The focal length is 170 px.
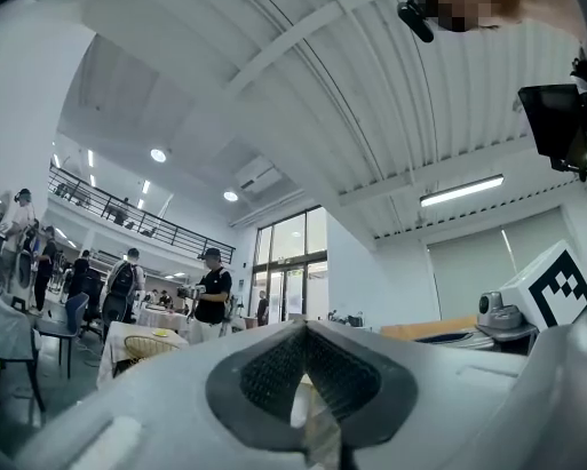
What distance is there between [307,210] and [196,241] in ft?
13.714

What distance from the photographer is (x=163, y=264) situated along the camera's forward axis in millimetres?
5132

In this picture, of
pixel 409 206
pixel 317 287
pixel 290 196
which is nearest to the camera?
pixel 409 206

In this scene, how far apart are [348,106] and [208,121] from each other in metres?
4.460

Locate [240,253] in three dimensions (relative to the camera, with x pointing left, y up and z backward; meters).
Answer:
(2.103, -0.727, -6.741)

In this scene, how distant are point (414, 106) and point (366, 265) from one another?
324.2cm

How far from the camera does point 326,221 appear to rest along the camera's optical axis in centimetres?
483.2

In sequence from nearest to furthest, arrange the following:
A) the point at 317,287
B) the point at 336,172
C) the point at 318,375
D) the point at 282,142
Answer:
the point at 318,375 → the point at 282,142 → the point at 336,172 → the point at 317,287

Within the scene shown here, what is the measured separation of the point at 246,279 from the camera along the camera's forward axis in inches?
241.75

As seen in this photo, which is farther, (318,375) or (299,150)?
(299,150)

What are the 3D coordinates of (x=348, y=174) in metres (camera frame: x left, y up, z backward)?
(-0.677, 0.759, -2.023)

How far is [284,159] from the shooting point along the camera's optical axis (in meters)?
1.628

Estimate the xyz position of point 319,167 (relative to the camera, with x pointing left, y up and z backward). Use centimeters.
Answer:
(-30.2, 78.9, -192.3)

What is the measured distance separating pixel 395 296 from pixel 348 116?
334.7 cm

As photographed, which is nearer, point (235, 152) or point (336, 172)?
point (336, 172)

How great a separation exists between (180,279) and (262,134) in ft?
20.379

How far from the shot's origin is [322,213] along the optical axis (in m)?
5.429

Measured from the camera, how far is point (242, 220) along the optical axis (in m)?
6.640

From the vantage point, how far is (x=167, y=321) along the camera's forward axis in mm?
2209

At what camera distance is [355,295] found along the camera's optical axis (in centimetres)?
361.3

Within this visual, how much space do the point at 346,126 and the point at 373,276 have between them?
3.128 metres

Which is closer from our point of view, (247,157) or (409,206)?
(409,206)

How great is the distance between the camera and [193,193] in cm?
595.8
